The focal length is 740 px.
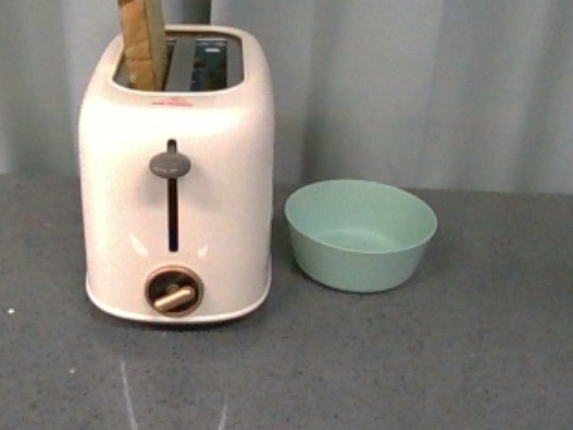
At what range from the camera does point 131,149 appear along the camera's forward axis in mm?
443

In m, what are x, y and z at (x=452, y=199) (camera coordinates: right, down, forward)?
(0.164, -0.014, 0.756)

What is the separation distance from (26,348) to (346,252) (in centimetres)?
23.9

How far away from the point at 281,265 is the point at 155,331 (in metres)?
0.136

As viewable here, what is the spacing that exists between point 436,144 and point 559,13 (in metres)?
0.154

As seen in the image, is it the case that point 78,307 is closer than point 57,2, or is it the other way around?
point 78,307

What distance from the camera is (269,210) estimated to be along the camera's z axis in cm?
50.1

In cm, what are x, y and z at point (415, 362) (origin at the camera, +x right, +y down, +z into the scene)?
(8.7, 10.1, 50.5)

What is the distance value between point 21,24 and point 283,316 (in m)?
0.386

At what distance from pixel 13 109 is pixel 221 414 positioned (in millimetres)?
426

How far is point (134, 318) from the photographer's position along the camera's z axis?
49.7cm

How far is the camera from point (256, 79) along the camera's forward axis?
49.8cm

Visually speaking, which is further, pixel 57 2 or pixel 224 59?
pixel 57 2

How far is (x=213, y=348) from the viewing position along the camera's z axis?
0.503m

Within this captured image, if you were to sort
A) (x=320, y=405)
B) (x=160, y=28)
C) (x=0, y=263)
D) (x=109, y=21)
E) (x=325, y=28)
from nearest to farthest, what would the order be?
1. (x=320, y=405)
2. (x=160, y=28)
3. (x=0, y=263)
4. (x=109, y=21)
5. (x=325, y=28)

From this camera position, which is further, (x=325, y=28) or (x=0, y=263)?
(x=325, y=28)

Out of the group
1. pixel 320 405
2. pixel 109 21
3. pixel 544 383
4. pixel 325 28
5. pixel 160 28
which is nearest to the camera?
pixel 320 405

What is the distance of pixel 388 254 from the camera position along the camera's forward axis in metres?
0.549

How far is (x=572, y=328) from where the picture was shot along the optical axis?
0.560m

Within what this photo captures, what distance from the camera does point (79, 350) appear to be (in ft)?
1.603

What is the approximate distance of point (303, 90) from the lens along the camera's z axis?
0.733 meters

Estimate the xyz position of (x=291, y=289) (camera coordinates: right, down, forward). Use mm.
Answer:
(3, 59, 578)

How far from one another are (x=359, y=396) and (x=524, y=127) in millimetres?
391
